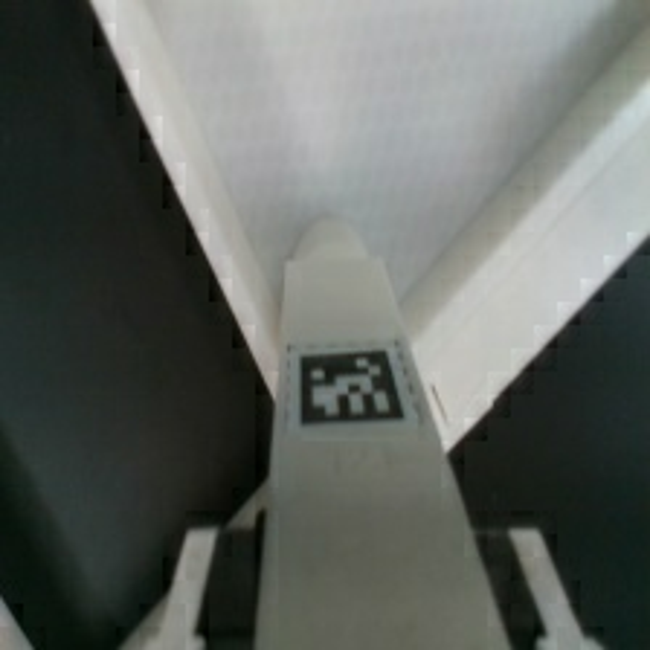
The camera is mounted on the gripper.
- point x=335, y=50 z distance from camera: 16.4cm
- measured depth of point x=201, y=465: 19.6cm
- nearer the camera, point x=251, y=486 or point x=140, y=65: Point x=140, y=65
- camera depth of point x=343, y=239: 16.7cm
- viewer distance to point x=15, y=175: 17.1cm
